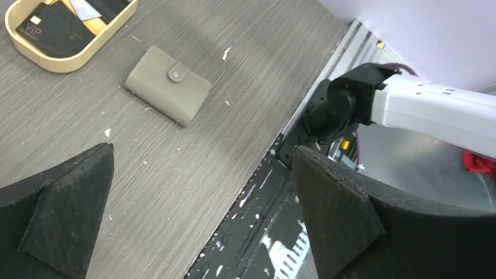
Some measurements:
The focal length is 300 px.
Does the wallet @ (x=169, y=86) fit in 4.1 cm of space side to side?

no

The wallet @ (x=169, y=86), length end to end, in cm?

10.4

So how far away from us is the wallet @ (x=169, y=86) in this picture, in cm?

41.8

